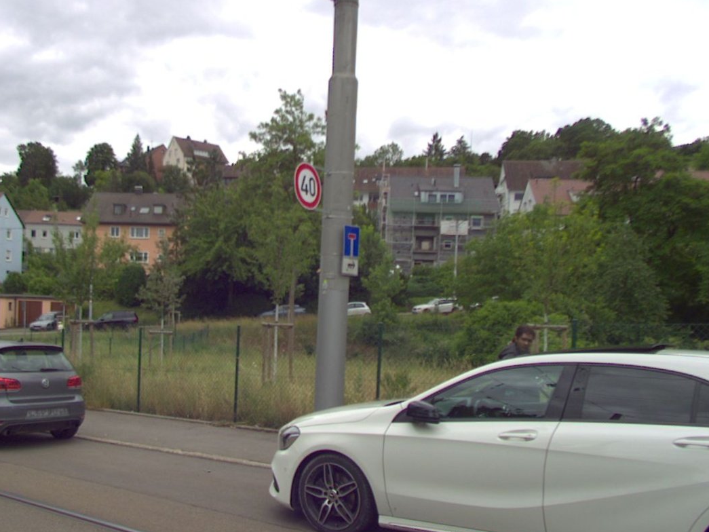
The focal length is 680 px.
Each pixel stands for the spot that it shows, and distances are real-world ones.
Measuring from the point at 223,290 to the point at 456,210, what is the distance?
35056 millimetres

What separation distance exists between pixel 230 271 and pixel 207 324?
615 centimetres

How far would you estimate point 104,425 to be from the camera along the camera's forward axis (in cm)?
1087

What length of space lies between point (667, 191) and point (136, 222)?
5334 cm

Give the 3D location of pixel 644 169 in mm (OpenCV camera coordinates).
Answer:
(17972, -5820, 47422)

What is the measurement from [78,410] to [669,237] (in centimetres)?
4686

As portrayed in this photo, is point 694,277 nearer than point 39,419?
No

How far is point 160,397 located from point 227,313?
4689 centimetres

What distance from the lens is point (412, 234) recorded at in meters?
82.5

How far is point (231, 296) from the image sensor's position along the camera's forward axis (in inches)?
2282

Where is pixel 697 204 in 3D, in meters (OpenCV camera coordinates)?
(19.80, -3.37, 44.58)

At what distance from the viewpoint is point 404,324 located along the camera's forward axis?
160 feet

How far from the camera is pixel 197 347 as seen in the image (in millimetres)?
39548

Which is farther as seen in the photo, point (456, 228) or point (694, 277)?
point (456, 228)

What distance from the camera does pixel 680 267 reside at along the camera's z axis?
4787cm

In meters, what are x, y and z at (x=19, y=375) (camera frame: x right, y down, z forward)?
(-4.50, 1.42, 8.44)

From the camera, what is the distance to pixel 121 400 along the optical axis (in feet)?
41.0

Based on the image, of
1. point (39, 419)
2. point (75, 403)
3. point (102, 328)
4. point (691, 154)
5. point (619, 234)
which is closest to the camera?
point (39, 419)

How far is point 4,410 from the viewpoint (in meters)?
8.11

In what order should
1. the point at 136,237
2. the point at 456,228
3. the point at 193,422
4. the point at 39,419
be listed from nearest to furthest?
1. the point at 39,419
2. the point at 193,422
3. the point at 136,237
4. the point at 456,228

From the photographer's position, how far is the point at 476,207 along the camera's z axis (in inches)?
3231

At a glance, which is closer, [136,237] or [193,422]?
[193,422]

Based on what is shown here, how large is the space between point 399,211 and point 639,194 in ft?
122
